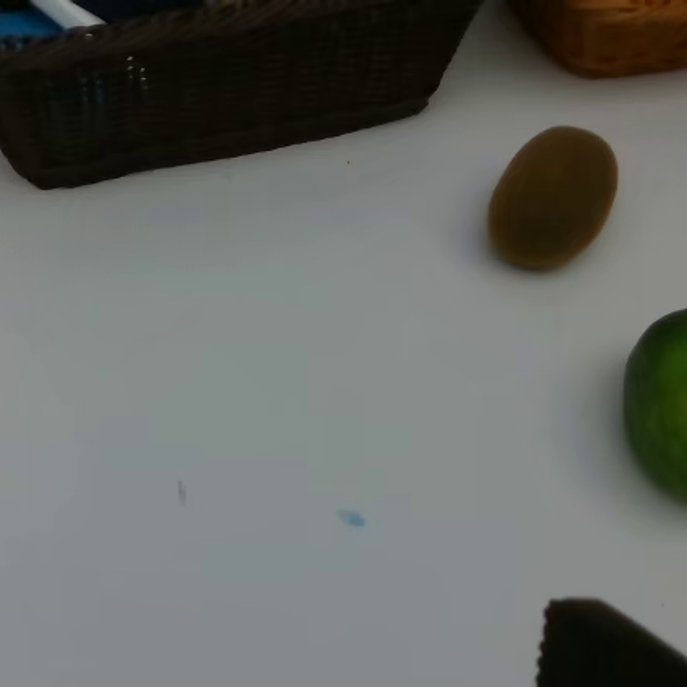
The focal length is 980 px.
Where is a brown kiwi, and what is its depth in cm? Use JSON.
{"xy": [557, 185], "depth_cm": 46.4}
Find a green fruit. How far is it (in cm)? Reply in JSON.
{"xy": [674, 369], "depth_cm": 38.6}
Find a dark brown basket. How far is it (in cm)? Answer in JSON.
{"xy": [176, 88], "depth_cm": 47.8}
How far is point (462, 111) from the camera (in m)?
0.574
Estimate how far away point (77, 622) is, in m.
0.376
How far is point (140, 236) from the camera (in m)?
0.505
